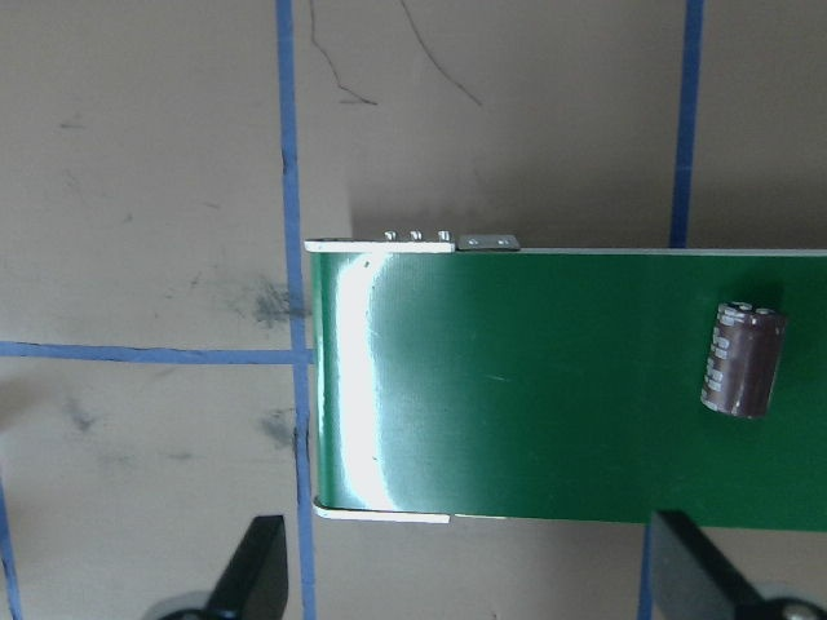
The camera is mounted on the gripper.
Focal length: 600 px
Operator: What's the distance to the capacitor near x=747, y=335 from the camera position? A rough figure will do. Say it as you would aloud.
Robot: Twenty-nine centimetres.
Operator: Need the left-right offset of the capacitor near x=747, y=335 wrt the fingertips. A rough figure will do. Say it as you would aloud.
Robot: Fifteen centimetres right.
